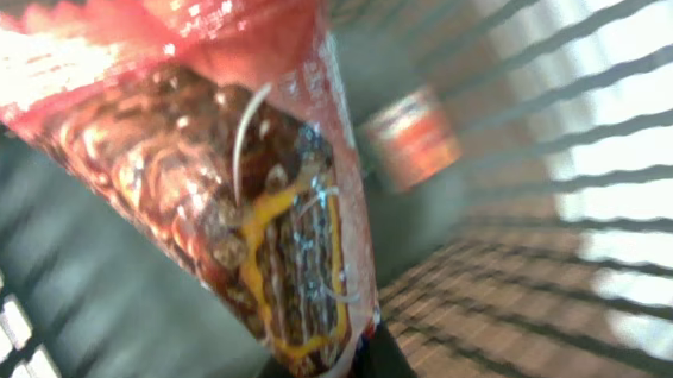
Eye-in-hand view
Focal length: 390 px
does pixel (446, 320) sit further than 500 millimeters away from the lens No.
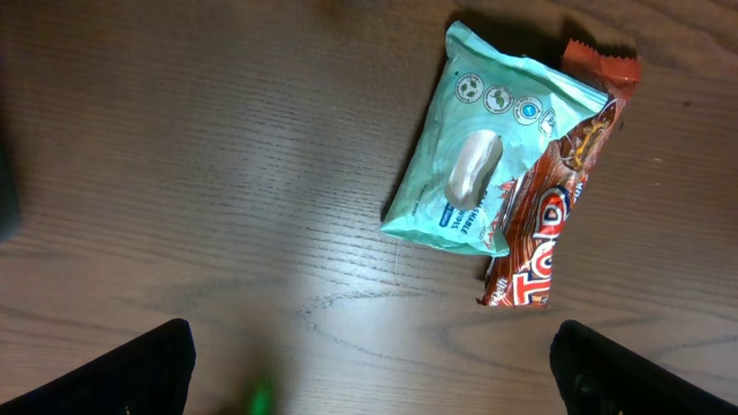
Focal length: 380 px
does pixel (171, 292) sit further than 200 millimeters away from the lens Yes.
